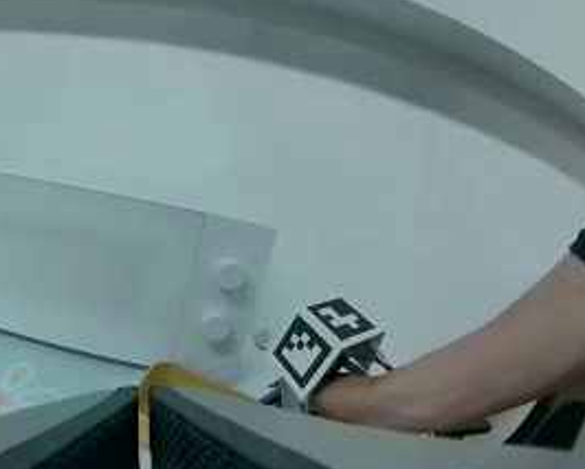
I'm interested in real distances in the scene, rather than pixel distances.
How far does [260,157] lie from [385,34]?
434 mm

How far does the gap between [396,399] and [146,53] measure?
794 millimetres

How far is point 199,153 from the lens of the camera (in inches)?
29.33

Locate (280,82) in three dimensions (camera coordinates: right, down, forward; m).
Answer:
(-0.010, -0.346, 0.757)

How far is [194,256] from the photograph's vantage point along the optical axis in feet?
1.35

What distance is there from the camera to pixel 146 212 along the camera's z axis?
0.38 m

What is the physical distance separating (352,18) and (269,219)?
0.52m

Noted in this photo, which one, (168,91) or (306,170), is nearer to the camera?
(168,91)

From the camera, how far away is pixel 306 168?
81.0 centimetres

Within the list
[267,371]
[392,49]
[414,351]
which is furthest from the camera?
[414,351]

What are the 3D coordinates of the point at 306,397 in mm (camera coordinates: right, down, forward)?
(21, 148, 307)

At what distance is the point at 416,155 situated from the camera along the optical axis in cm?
86.8

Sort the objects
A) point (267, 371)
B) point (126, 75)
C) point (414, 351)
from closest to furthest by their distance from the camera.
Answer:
point (267, 371), point (126, 75), point (414, 351)

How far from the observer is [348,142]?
2.692 feet

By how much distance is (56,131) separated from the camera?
0.65 metres

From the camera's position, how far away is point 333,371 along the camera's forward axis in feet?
1.07

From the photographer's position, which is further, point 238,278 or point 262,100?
point 262,100

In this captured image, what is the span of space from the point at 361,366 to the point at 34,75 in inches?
35.67

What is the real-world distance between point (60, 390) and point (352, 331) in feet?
1.15

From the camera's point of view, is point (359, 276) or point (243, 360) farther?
point (359, 276)

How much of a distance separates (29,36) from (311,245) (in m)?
0.90

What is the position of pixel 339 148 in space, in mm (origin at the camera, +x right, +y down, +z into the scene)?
(116, -198, 819)

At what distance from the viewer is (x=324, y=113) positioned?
79.4cm
